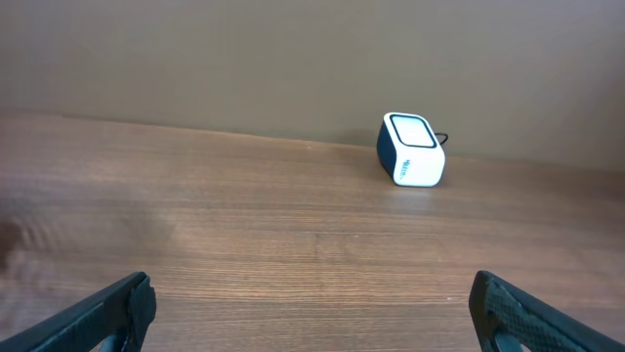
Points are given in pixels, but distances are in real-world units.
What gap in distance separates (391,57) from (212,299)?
1.655 ft

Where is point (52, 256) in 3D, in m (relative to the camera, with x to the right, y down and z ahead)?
(-0.250, 0.076, 0.300)

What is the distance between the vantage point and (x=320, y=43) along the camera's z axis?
0.560 metres

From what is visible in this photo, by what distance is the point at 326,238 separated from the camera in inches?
15.25

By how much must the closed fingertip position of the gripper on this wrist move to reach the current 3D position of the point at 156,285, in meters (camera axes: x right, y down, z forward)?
(-0.144, 0.066, 0.196)

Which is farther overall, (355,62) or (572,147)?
(572,147)

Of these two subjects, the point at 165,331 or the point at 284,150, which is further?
the point at 284,150

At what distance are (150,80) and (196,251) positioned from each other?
374 millimetres

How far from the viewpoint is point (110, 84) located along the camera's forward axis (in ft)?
1.820

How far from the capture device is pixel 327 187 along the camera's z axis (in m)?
0.492

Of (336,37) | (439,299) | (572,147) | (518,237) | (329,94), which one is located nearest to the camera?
(439,299)

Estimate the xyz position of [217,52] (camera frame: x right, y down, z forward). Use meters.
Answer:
(-0.167, -0.217, 0.549)

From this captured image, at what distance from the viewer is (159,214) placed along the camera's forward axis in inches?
14.77

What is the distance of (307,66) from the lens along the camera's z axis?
576mm

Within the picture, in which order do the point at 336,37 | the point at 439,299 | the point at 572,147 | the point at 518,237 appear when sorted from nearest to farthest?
the point at 439,299 → the point at 518,237 → the point at 336,37 → the point at 572,147

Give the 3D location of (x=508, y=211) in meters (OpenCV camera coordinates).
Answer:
(0.318, 0.056, 0.514)

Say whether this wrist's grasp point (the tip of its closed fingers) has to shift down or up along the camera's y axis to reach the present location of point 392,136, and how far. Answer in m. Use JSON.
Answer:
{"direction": "up", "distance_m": 0.102}

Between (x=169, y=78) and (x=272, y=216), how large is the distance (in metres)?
0.341

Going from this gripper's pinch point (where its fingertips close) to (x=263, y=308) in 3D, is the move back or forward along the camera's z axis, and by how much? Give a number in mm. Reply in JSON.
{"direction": "forward", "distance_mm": 193}

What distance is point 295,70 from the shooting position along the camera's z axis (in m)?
0.579

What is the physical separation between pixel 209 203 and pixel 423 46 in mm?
467

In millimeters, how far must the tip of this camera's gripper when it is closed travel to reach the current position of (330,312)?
222

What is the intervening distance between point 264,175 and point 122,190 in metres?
0.191

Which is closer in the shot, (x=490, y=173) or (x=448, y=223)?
(x=448, y=223)

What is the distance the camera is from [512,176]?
641mm

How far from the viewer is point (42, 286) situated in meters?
0.272

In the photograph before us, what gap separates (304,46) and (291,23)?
0.042 meters
